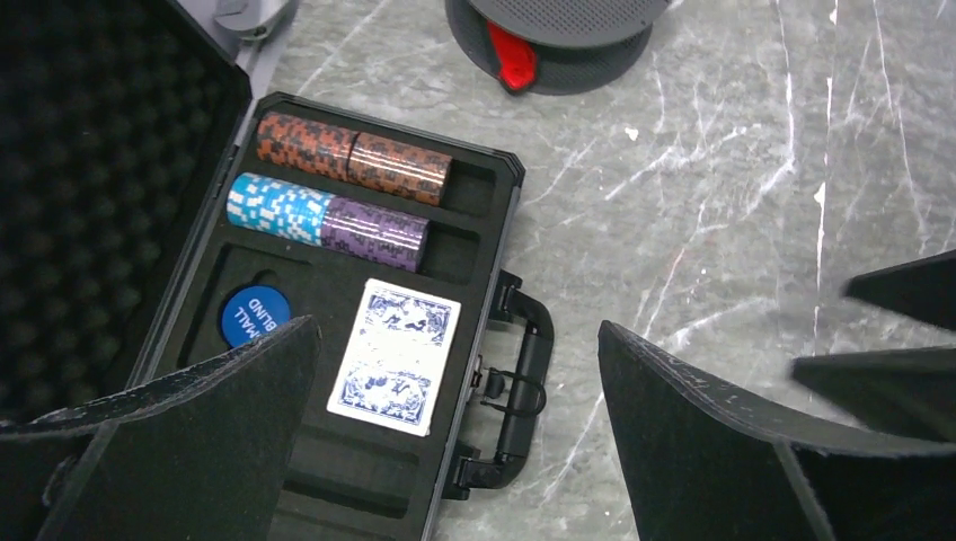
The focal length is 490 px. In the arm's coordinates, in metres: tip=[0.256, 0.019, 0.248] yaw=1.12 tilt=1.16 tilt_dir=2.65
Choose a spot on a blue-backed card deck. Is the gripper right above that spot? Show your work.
Blue-backed card deck: at (387, 389)
Where the gripper would land: (446, 371)
Gap right in the image ≈ -0.037 m
Gap up in the image ≈ -0.012 m
Image right, in the arm's axes = (cos(yaw), sin(yaw)) = (cos(1.12), sin(1.12)) = (0.436, 0.900)
Image up, in the arm's axes = (-sin(yaw), cos(yaw)) = (-0.900, 0.436)
Move = gap right × image right + gap up × image up = -0.037 × (0.436, 0.900) + (-0.012) × (-0.900, 0.436) = (-0.005, -0.039) m
Target = tip + move = (0.256, 0.019) + (-0.005, -0.039) = (0.251, -0.020) m
Length of the move = √((-0.005)² + (-0.039)²) = 0.039 m
Lined up (within 0.02 m)? 0.039 ≥ 0.02, so no
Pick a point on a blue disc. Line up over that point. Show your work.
Blue disc: at (257, 310)
Where the gripper would land: (446, 371)
Gap right in the image ≈ -0.135 m
Gap up in the image ≈ 0.042 m
Image right, in the arm's axes = (cos(yaw), sin(yaw)) = (cos(1.12), sin(1.12)) = (0.436, 0.900)
Image up, in the arm's axes = (-sin(yaw), cos(yaw)) = (-0.900, 0.436)
Move = gap right × image right + gap up × image up = -0.135 × (0.436, 0.900) + 0.042 × (-0.900, 0.436) = (-0.097, -0.103) m
Target = tip + move = (0.256, 0.019) + (-0.097, -0.103) = (0.159, -0.084) m
Length of the move = √((-0.097)² + (-0.103)²) = 0.141 m
Already lined up (within 0.02 m)? 0.141 ≥ 0.02, so no
